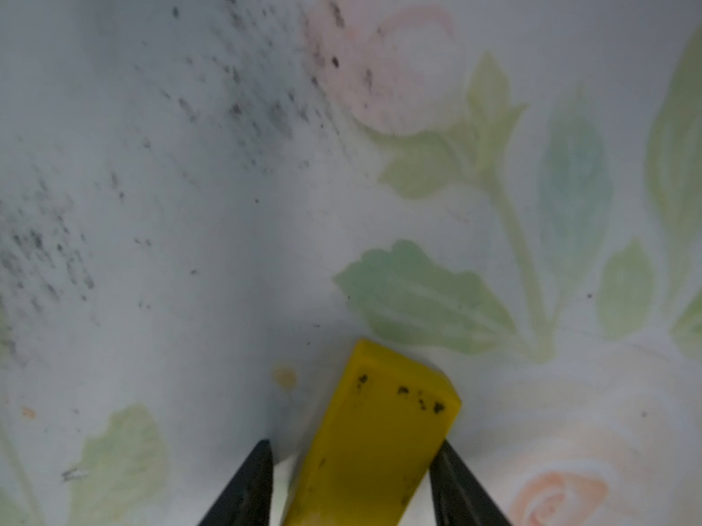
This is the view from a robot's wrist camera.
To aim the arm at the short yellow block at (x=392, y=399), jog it thirteen millimetres to the right and twenty-five millimetres up.
